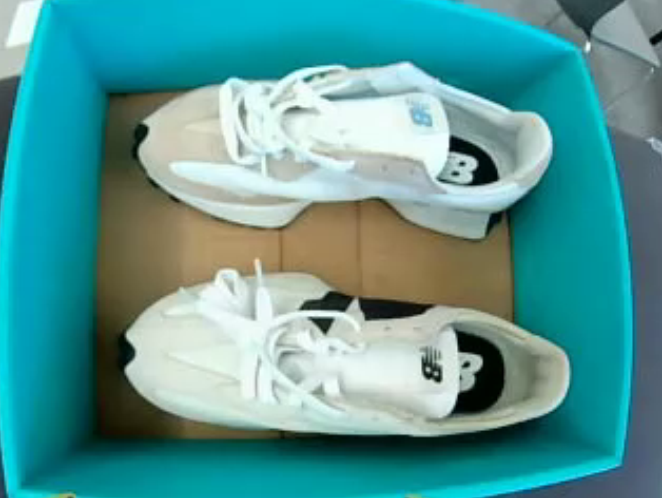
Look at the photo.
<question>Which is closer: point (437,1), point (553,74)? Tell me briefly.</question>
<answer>Point (437,1) is closest.</answer>
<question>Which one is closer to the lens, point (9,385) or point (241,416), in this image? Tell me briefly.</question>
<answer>Point (9,385) is nearer the lens.</answer>
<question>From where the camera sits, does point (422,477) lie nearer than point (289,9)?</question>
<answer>yes</answer>
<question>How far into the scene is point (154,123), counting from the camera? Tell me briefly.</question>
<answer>Around 0.276 m.</answer>
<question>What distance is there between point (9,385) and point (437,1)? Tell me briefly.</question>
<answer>Estimated: 0.335 m.</answer>
